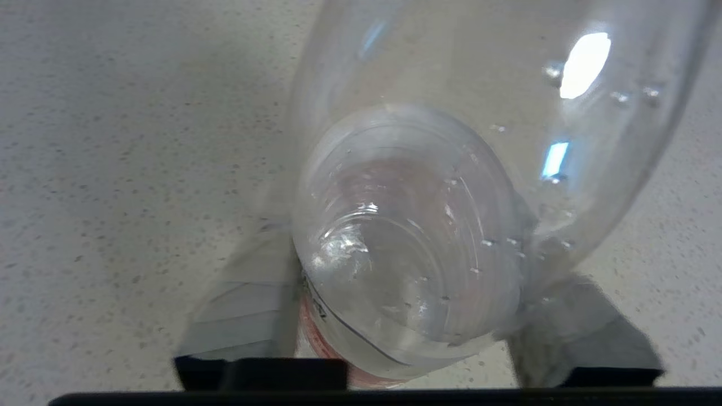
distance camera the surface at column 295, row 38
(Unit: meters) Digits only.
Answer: 0.253
